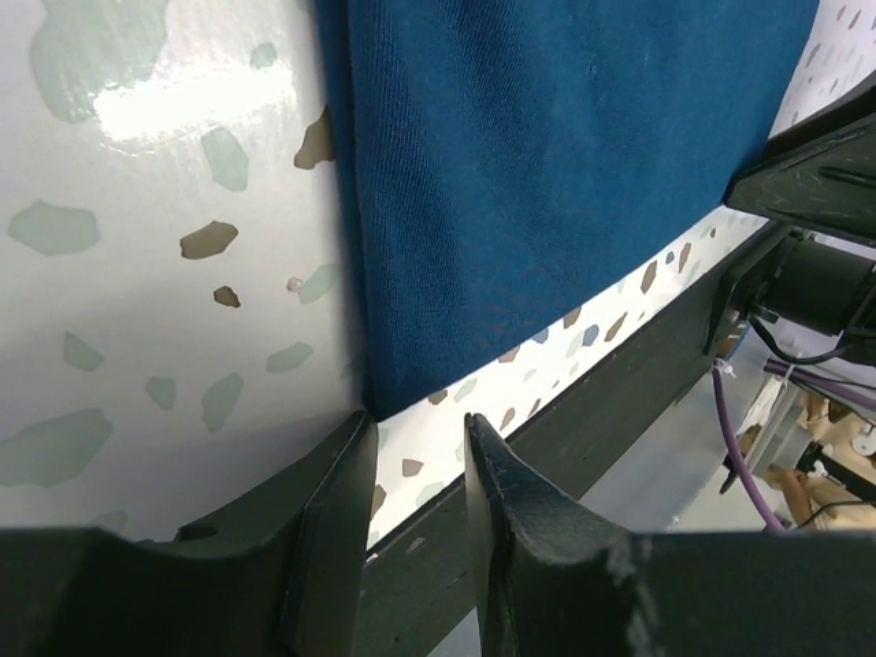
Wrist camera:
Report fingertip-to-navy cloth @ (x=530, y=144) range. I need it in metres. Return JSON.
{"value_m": 0.078}
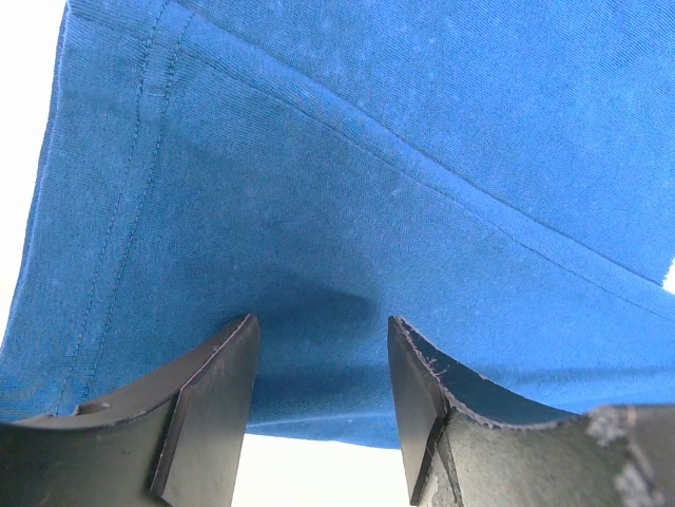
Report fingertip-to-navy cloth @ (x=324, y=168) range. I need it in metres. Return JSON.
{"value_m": 0.055}
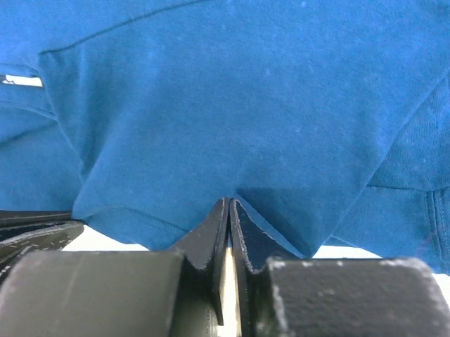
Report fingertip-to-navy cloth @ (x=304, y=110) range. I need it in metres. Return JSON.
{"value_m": 0.064}
